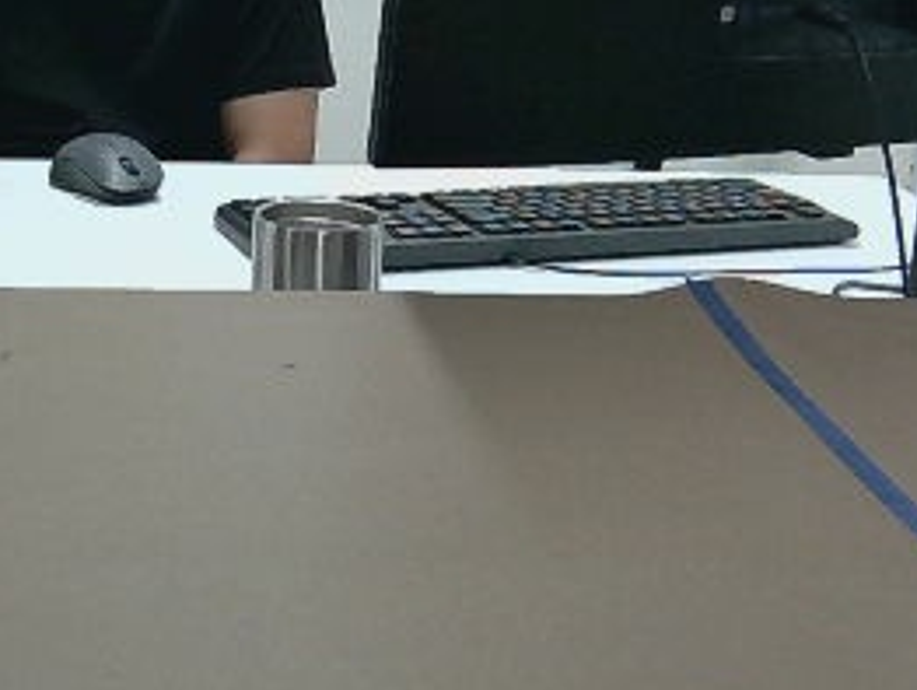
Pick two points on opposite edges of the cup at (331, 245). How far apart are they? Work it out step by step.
Physical size ≈ 5.6 cm
Edge pixels: (253, 245), (383, 245)
Size in the image = 383 - 253 = 130 px
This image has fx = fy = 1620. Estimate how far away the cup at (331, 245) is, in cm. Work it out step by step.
Distance = focal length * physical size / size in the image = 1620 * 5.6 / 130 = 69.8 cm
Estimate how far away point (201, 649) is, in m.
0.383
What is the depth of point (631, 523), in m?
0.462
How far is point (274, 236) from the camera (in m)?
0.695
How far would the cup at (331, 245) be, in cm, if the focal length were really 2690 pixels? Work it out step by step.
Distance = focal length * physical size / size in the image = 2690 * 5.6 / 130 = 115.9 cm
